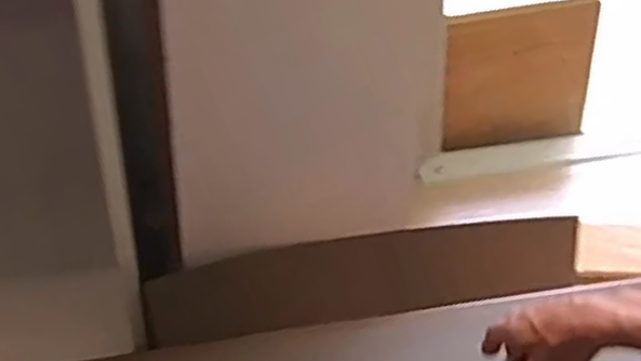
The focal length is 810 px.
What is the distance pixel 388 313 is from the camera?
3.761ft

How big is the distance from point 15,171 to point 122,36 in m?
0.32

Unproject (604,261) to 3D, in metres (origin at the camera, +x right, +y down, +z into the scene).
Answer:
(0.471, 0.133, 1.344)

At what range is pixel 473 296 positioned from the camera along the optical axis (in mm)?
1147

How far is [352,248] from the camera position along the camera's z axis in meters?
1.14

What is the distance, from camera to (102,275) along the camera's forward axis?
1.30 m

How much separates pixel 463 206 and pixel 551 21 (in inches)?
15.59

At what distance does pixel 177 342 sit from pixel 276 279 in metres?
0.17

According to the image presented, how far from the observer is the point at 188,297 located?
111.9 cm

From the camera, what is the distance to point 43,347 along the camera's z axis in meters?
1.27

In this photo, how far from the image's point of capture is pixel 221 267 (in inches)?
43.86

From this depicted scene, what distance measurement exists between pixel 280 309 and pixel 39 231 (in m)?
0.39

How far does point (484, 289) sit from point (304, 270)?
25.7 cm

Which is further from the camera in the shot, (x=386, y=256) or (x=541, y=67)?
(x=541, y=67)

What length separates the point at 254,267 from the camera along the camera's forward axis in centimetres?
112.4

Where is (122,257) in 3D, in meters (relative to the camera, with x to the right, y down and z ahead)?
(-0.269, 0.105, 1.102)

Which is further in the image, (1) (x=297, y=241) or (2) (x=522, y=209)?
(2) (x=522, y=209)

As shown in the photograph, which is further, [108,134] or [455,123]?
[455,123]

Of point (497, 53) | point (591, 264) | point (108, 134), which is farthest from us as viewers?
point (497, 53)

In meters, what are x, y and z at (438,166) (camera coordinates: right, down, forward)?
(0.230, -0.026, 1.579)

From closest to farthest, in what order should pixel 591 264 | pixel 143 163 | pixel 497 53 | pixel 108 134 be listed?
pixel 108 134 → pixel 143 163 → pixel 591 264 → pixel 497 53

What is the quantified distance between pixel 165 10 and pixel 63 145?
1.493 feet

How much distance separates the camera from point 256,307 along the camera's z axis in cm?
113.9
